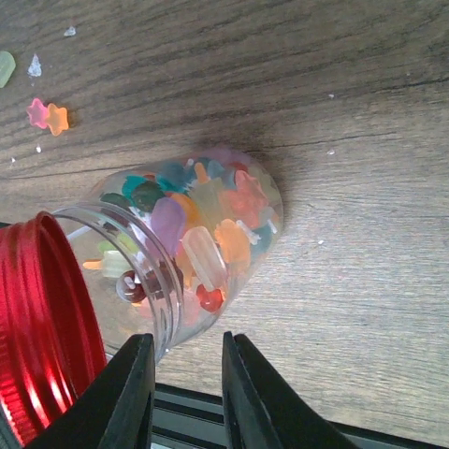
**Question:** fingertips short of the jar after moving the gripper 3 cm forward?
1) No
2) Yes
**Answer:** 2) Yes

**Question:** In the image, should the lid move up or down to reach the jar?
1) down
2) up
**Answer:** 2) up

**Question:** which way does the lid need to move to get to the jar? left or right?
1) left
2) right
**Answer:** 2) right

**Question:** Is the jar farther from or closer to the camera than the lid? State which.
1) farther
2) closer
**Answer:** 1) farther

